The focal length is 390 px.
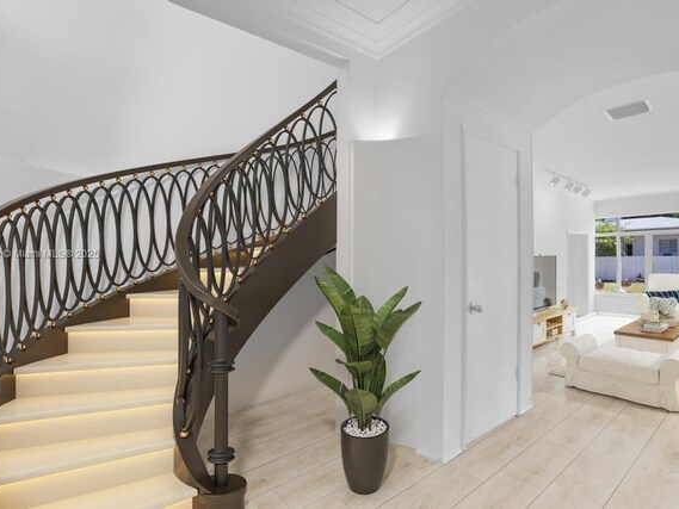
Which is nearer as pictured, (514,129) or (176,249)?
(176,249)

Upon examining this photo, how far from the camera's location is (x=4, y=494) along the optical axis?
1777 mm

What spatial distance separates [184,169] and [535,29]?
3014 millimetres

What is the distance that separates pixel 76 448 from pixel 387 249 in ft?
7.42

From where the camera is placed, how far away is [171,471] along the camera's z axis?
2.15m

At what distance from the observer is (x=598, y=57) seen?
8.97 feet

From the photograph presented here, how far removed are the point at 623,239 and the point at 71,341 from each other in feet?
37.5

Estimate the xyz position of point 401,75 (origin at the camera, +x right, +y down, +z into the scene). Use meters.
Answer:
(0.47, -1.37, 3.03)

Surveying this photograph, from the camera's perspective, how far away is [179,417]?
2016 millimetres

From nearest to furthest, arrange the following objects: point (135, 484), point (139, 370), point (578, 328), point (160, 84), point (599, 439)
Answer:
point (135, 484), point (139, 370), point (599, 439), point (160, 84), point (578, 328)

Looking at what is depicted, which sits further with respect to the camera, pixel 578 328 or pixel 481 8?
pixel 578 328

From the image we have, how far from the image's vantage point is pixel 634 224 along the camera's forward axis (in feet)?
31.7

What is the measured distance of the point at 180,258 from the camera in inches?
79.2

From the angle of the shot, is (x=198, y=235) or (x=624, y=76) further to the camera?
(x=624, y=76)

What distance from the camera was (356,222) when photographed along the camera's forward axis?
3106 mm

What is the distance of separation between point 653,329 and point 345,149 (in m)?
4.84

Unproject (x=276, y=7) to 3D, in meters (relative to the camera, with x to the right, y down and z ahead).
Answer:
(-0.42, -1.62, 2.56)

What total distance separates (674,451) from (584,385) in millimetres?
1240

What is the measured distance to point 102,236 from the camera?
2.96 metres

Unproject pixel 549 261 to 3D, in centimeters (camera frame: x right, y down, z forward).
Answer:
(386, 13, 737)

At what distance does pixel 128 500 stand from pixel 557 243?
825 cm

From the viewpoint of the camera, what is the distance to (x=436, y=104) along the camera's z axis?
2.81 meters

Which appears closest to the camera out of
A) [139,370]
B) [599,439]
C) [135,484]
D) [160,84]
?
[135,484]
